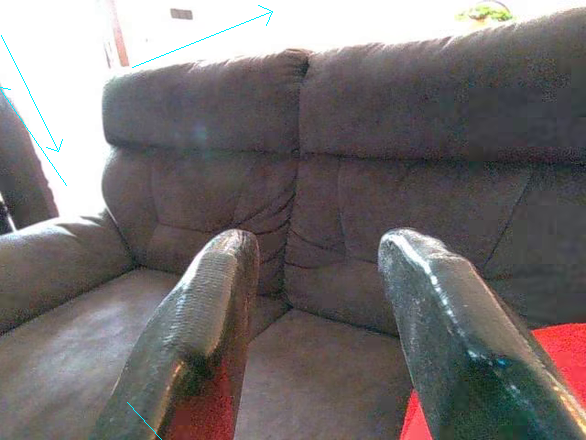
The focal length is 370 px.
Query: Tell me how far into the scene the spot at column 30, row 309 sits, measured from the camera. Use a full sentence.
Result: In this image, the depth of the spot at column 30, row 309 is roughly 0.811 m.
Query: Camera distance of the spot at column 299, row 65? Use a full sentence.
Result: The camera sees the spot at column 299, row 65 at a depth of 0.734 m.
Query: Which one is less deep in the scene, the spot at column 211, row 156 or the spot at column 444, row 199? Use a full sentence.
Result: Out of the spot at column 211, row 156 and the spot at column 444, row 199, closest to the camera is the spot at column 444, row 199.
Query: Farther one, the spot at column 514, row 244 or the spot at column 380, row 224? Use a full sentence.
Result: Between the spot at column 514, row 244 and the spot at column 380, row 224, the greater distance from the camera belongs to the spot at column 380, row 224.
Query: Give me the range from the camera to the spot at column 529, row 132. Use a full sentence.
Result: In this image, the depth of the spot at column 529, row 132 is roughly 0.526 m.
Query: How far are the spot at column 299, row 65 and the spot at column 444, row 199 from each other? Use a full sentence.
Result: The Euclidean distance from the spot at column 299, row 65 to the spot at column 444, row 199 measures 0.378 m.
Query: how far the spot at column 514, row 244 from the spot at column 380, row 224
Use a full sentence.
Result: The estimated distance from the spot at column 380, row 224 to the spot at column 514, row 244 is 0.214 m.
